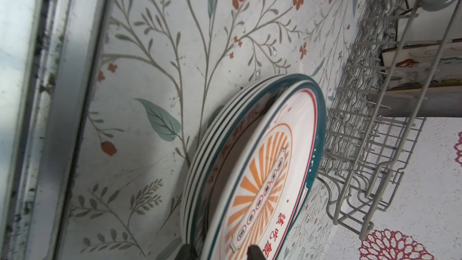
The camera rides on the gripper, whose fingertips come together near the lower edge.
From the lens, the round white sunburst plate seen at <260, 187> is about 16.9 cm away.
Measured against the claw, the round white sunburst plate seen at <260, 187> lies right.
